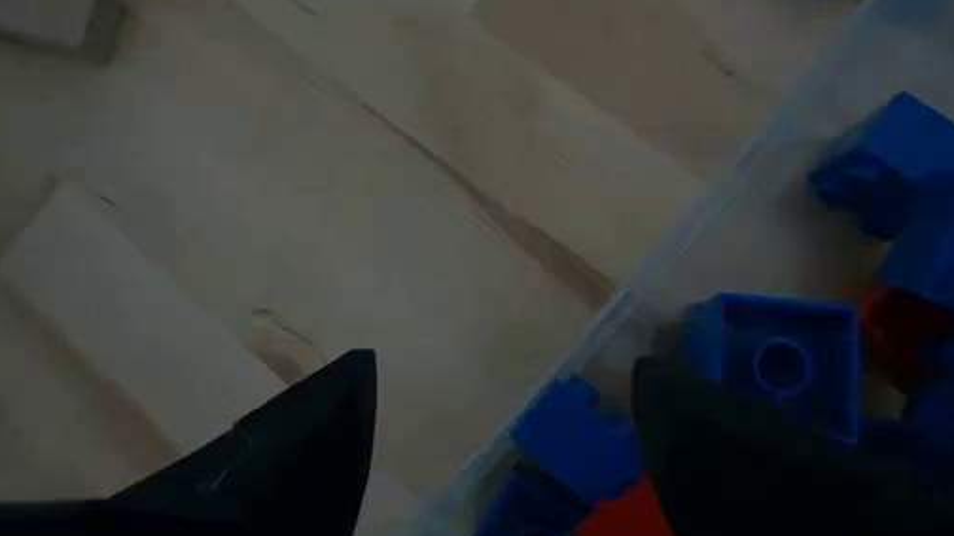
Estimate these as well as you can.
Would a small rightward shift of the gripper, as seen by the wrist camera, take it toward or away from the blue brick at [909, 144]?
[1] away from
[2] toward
[2]
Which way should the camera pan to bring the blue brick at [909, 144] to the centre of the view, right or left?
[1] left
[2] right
[2]
